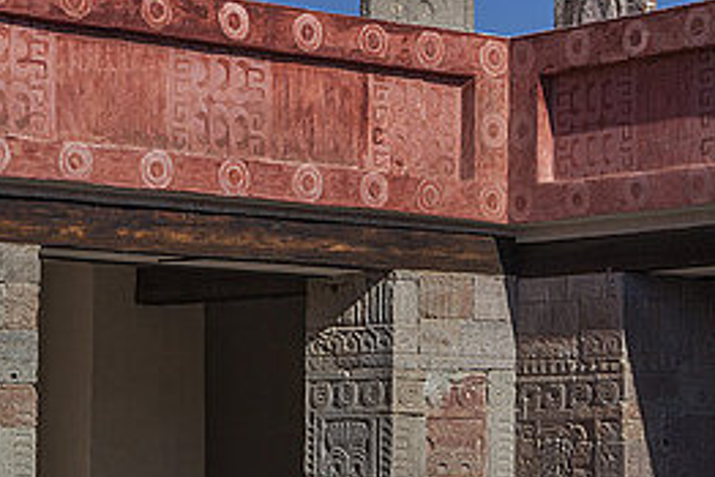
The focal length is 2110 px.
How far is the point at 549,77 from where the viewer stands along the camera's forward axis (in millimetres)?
8259

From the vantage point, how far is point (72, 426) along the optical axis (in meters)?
10.2

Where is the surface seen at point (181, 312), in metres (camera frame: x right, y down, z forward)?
(-0.88, 0.37, 10.52)

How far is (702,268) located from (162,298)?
3.15 meters

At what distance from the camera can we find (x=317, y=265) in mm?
7871

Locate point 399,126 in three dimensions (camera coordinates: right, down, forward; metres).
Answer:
(0.16, -0.43, 8.06)

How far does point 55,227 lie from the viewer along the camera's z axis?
7179 mm

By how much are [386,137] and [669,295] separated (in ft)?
4.05

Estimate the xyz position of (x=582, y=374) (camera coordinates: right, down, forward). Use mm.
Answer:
(850, 516, 7994)

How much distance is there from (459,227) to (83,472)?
287 centimetres

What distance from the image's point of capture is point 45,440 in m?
10.3

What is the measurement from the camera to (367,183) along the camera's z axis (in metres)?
7.86

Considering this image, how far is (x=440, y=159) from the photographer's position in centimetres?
817

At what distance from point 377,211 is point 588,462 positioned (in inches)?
48.3

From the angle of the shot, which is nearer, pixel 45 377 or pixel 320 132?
pixel 320 132

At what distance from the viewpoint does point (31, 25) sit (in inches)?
283

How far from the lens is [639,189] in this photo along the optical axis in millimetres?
7838

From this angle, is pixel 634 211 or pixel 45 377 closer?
pixel 634 211

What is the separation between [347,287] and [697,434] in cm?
144

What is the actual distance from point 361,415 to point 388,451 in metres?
0.20

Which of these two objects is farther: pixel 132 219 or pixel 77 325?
pixel 77 325
